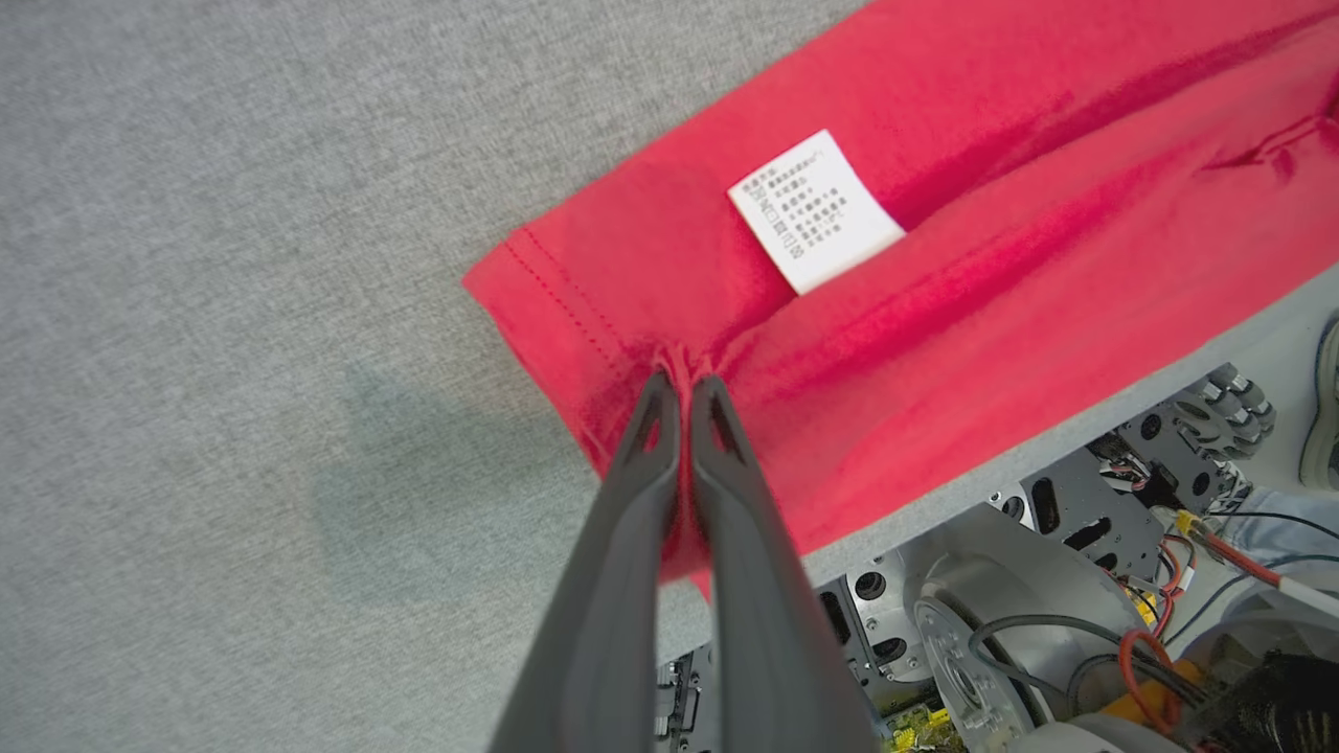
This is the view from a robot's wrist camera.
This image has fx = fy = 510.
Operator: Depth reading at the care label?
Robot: 13 centimeters
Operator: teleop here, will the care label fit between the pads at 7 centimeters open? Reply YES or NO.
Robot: YES
